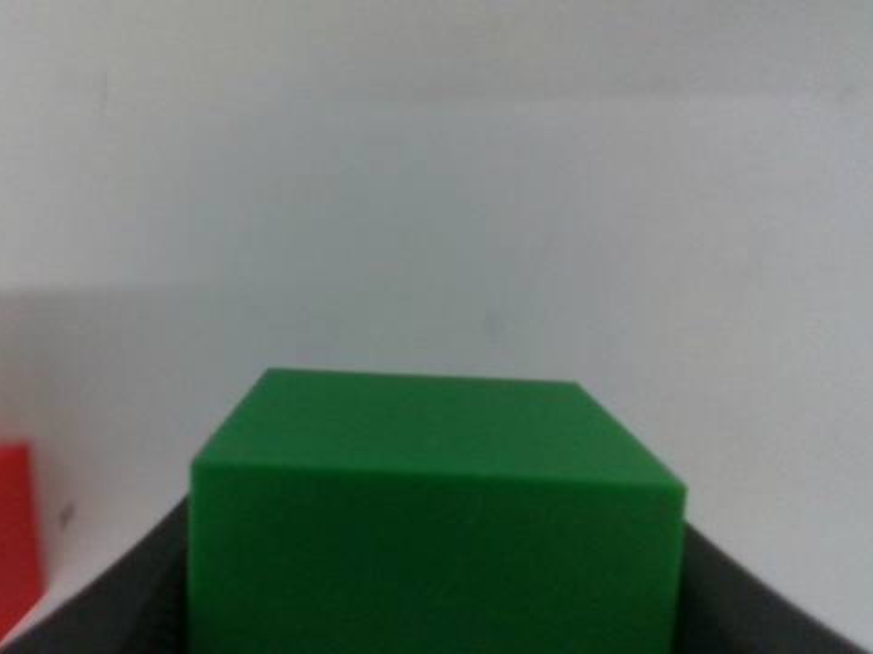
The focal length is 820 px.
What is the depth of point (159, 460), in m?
0.248
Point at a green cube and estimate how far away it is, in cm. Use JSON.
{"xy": [439, 515], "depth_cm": 8.9}
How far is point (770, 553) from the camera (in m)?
0.251
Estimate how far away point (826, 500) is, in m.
0.251
